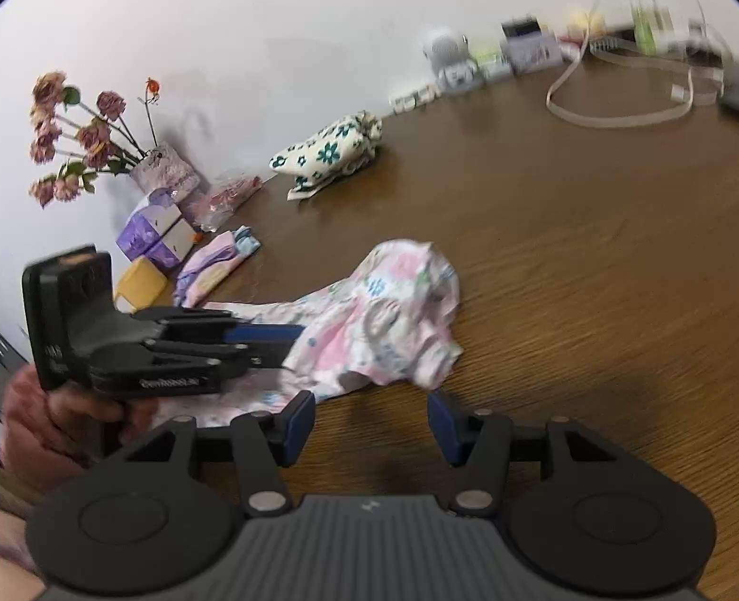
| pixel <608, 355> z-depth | 142 millimeters |
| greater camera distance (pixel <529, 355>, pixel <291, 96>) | pixel <291, 96> |
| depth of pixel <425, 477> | 151 millimeters |
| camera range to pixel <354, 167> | 473 millimeters |
